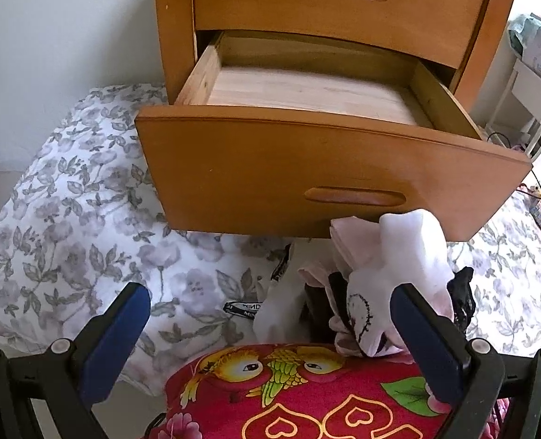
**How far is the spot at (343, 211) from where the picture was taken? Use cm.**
It's about 26.8 cm away.

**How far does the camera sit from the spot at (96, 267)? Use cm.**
About 38.8 cm from the camera.

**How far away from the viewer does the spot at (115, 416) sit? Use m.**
I'd estimate 0.269 m.

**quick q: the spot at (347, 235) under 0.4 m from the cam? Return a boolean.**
True

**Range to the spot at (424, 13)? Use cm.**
Estimated at 25.4 cm.

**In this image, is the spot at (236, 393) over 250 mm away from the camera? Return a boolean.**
False

